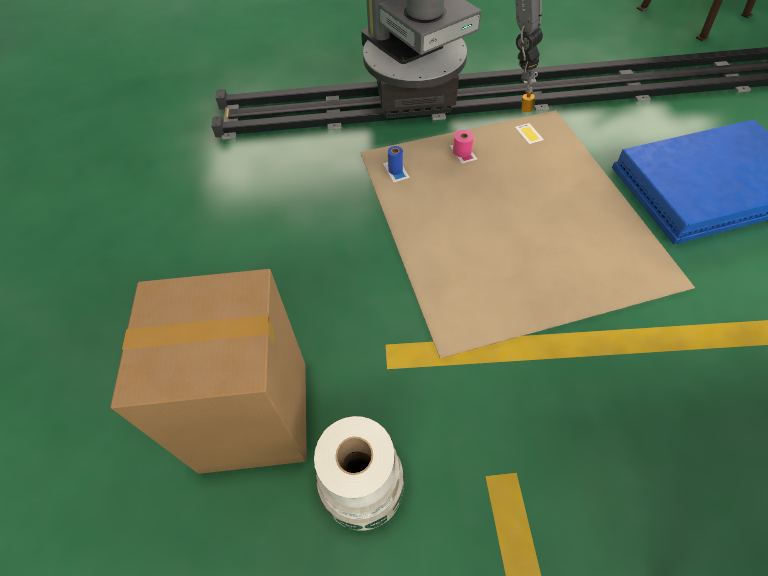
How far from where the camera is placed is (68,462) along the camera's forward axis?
139.0 cm

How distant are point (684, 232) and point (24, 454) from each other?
2.195 m

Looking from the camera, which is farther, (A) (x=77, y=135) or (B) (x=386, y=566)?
(A) (x=77, y=135)

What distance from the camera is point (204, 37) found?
2.642 metres

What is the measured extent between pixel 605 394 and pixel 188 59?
246.2cm

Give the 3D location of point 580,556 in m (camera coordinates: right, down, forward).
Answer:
(0.485, 0.663, 1.222)

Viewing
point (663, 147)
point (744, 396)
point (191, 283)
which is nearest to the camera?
point (191, 283)

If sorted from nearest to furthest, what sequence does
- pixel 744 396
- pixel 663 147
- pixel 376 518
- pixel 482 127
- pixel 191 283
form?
pixel 191 283
pixel 376 518
pixel 744 396
pixel 663 147
pixel 482 127

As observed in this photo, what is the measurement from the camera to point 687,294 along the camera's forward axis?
1.641 metres

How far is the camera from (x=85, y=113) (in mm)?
2298

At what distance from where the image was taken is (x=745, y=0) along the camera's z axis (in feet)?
8.821

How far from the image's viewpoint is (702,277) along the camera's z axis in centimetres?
167.8

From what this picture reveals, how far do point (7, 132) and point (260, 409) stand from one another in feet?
6.919

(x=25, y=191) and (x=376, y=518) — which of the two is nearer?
(x=376, y=518)

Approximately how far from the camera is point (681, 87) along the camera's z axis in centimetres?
221.5

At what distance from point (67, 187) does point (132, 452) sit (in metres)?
1.220

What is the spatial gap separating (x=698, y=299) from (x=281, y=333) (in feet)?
4.454

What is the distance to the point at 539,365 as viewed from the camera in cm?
151.3

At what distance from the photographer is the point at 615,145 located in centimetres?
206.4

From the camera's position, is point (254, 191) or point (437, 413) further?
point (254, 191)

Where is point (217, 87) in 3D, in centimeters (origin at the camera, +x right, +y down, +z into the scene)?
(-80.2, -96.5, 238.2)

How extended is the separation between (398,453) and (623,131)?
65.62 inches

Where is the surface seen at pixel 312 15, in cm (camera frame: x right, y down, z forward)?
(-39.6, -150.8, 273.8)
